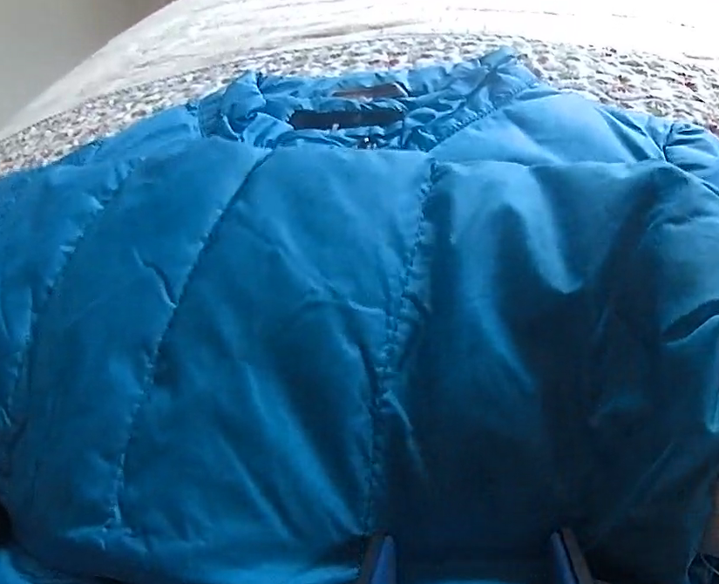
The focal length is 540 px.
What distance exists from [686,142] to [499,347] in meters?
0.158

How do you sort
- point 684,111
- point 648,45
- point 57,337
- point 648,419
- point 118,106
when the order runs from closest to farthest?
point 648,419, point 57,337, point 684,111, point 648,45, point 118,106

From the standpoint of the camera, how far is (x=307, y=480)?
110 millimetres

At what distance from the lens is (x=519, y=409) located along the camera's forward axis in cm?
10.4

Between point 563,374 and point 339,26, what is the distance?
0.463m

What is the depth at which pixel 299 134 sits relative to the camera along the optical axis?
0.841ft

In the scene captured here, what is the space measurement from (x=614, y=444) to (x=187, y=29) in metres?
0.760

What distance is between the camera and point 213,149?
18.3cm

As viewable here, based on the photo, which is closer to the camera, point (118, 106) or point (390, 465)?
point (390, 465)

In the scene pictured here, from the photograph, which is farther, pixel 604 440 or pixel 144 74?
pixel 144 74

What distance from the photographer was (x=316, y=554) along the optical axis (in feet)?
0.335

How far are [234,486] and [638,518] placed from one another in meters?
0.085

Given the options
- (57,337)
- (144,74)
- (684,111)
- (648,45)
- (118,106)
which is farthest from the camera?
(144,74)

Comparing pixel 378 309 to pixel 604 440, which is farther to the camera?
pixel 378 309

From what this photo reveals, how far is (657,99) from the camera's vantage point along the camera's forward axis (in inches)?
10.61

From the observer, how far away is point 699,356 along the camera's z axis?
9.0 cm

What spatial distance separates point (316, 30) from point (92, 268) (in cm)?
40.0

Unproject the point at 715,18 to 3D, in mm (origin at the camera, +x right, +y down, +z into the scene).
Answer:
(359, -332, 443)

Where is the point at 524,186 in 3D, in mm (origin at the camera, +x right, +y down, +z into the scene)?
(44, -30, 142)

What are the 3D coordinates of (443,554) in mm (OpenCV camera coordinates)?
(16, 55, 102)

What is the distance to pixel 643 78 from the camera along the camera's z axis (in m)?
0.294

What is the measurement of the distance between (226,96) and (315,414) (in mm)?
248

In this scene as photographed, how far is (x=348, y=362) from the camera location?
12.0cm
